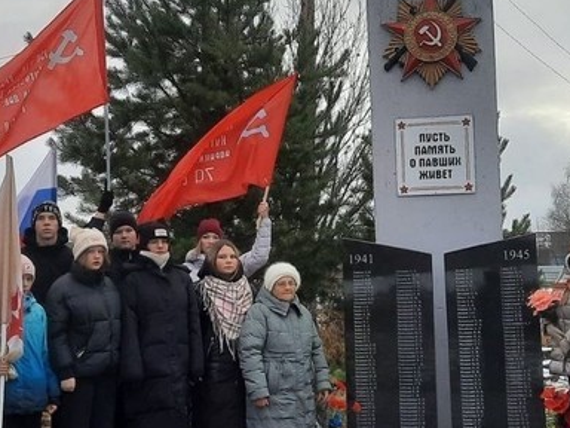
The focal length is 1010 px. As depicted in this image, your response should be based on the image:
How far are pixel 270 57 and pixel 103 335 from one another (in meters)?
6.64

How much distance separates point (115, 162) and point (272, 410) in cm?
621

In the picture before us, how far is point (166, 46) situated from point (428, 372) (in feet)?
21.3

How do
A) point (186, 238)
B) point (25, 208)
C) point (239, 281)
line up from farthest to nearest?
point (186, 238) → point (25, 208) → point (239, 281)

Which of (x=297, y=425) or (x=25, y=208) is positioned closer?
(x=297, y=425)

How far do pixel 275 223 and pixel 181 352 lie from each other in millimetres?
5246

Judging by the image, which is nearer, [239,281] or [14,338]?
[14,338]

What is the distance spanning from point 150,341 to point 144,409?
44 cm

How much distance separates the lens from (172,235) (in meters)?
11.8

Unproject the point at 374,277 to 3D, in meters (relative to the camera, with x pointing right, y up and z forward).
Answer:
(0.69, -0.48, 7.77)

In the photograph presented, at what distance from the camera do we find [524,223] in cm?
1354

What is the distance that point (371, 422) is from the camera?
25.1ft

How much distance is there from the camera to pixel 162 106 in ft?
40.8

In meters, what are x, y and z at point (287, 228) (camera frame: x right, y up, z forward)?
(0.03, -0.16, 11.74)

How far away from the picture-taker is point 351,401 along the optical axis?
7.63 metres

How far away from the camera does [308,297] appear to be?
1253 cm

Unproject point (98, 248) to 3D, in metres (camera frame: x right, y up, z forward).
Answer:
(-1.17, -0.22, 6.39)

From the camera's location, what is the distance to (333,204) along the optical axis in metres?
13.0

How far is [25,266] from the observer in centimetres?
628

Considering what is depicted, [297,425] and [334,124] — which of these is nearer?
[297,425]

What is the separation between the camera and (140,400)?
256 inches

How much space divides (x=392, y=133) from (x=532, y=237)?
4.75 feet

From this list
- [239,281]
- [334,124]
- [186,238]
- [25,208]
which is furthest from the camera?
[334,124]
